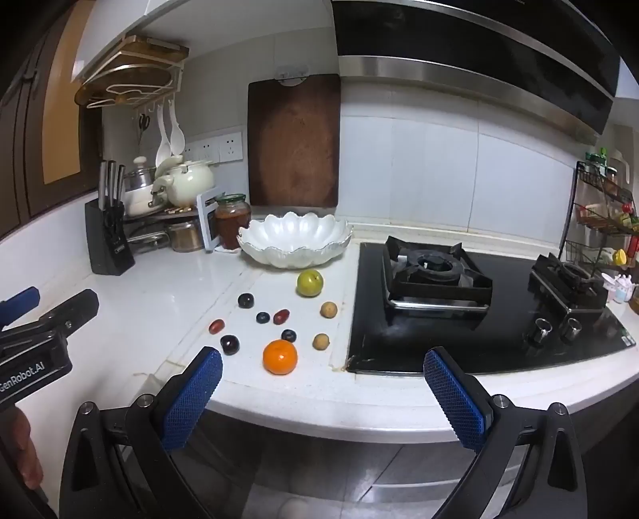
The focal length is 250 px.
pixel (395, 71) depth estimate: 41.7 cm.
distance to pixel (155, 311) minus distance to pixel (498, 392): 16.5 cm.
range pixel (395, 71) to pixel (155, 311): 74.9 cm.
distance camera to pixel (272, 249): 48.0 cm.
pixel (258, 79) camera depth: 54.4 cm.
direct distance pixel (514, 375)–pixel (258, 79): 91.5 cm.
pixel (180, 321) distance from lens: 38.0 cm.
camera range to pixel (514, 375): 25.7 cm.
